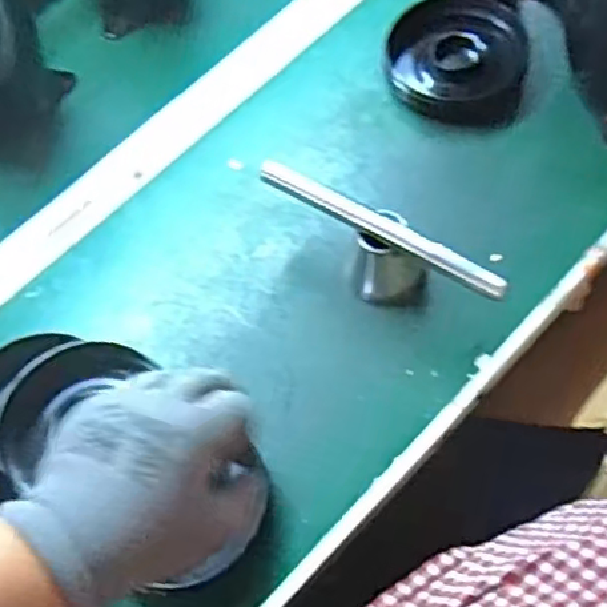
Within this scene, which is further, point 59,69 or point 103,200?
point 59,69

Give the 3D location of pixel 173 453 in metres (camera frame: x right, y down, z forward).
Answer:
(-0.058, 0.067, 0.370)

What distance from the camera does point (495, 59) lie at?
728 mm

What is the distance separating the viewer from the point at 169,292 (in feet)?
2.203

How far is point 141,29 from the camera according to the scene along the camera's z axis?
0.837 m

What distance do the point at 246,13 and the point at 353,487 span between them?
20.90 inches

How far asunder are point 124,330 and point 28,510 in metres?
0.308

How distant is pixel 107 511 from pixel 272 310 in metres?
0.316

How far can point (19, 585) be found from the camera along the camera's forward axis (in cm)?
32.9

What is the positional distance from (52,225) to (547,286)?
0.398 m

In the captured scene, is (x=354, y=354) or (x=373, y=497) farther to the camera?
(x=354, y=354)

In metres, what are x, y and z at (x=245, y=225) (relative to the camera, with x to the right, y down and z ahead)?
(-0.046, -0.062, 0.691)

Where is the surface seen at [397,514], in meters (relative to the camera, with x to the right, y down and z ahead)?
(0.082, 0.184, 0.707)

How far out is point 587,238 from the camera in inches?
25.41

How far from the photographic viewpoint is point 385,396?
1.995 ft

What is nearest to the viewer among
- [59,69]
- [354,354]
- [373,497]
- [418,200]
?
[373,497]

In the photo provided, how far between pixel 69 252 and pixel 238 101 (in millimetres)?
204

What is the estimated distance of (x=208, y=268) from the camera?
67.8 centimetres

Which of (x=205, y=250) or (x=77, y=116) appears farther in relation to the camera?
(x=77, y=116)

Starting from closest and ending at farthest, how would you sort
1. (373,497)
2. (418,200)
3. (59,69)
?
(373,497)
(418,200)
(59,69)

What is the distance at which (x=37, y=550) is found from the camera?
343 millimetres

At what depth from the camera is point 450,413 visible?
1.926ft

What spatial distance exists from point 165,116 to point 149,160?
47mm
